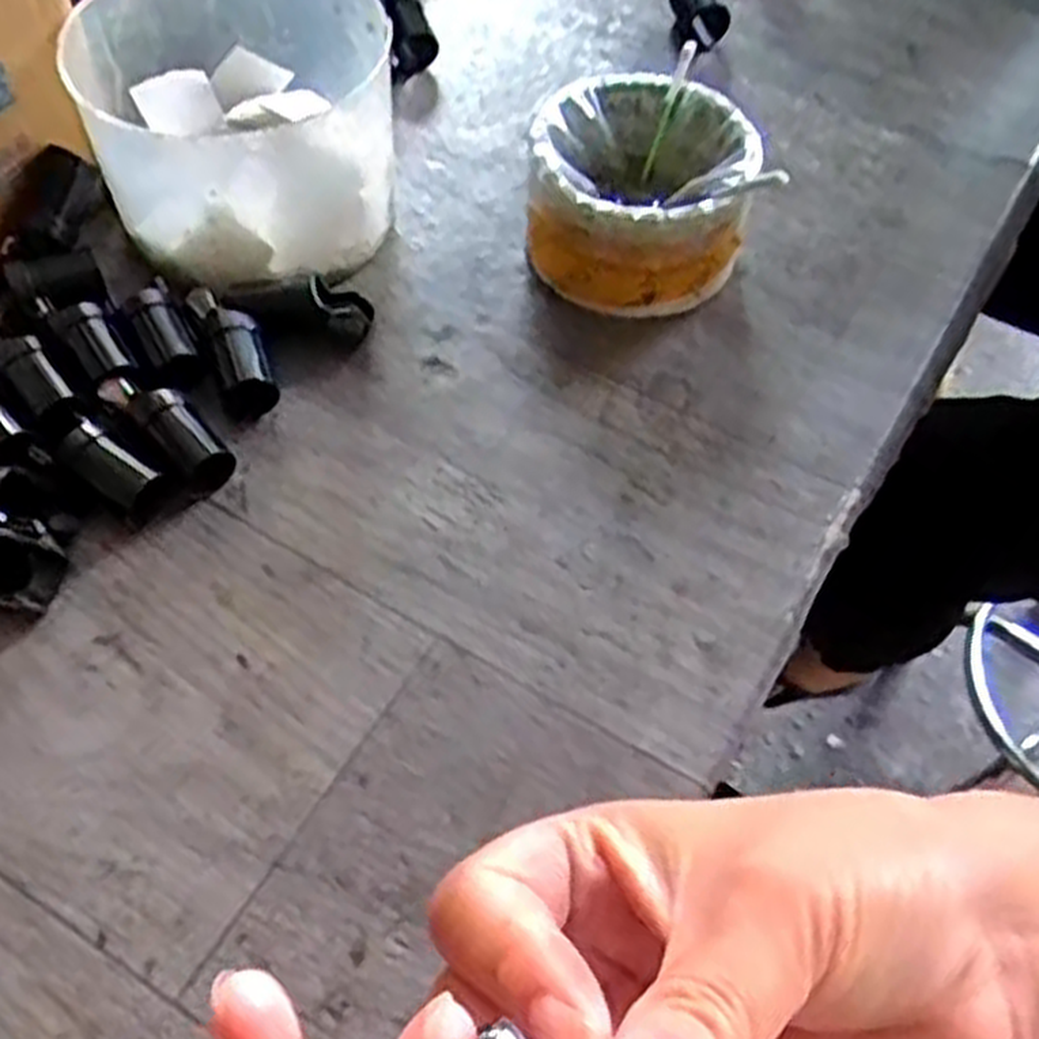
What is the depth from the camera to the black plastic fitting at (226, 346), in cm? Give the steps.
Edge pixels: (202, 288), (254, 421)
Real size across the line of sight ≈ 5.2 cm
Apparent size = sqrt((254 - 202)^2 + (421 - 288)^2) = 143 px
Focal length ≈ 1060 px
Distance from the camera = focal length * real size / apparent size = 1060 * 5.2 / 143 = 38.5 cm
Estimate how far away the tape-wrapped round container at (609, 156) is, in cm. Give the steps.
Edge pixels: (644, 72), (644, 318)
Real size across the line of sight ≈ 9.7 cm
Apparent size = 318 - 72 = 246 px
Distance from the camera = focal length * real size / apparent size = 1060 * 9.7 / 246 = 41.8 cm
